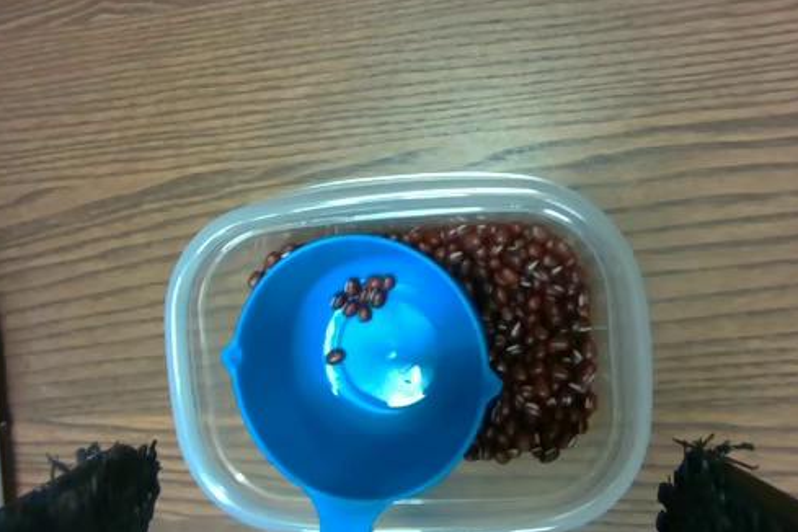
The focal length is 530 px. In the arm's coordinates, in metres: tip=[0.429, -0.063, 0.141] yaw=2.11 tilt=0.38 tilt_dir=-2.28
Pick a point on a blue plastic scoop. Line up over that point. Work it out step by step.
Blue plastic scoop: pixel (376, 390)
Spot straight below the gripper: (454, 360)
Offset right in the image ≈ -0.035 m
Offset up in the image ≈ -0.019 m
Image right, in the arm's axes = (cos(yaw), sin(yaw)) = (cos(2.11), sin(2.11)) = (-0.513, 0.858)
Image up, in the arm's axes = (-sin(yaw), cos(yaw)) = (-0.858, -0.513)
Move = offset right * image right + offset up * image up = -0.035 * (-0.513, 0.858) + (-0.019) * (-0.858, -0.513) = (0.034, -0.020) m
Target = tip + move = (0.429, -0.063) + (0.034, -0.020) = (0.463, -0.083) m
Distance to move = sqrt(0.034^2 + (-0.020)^2) = 0.039 m
Lined up already (within 0.02 m)? 0.039 >= 0.02, so no
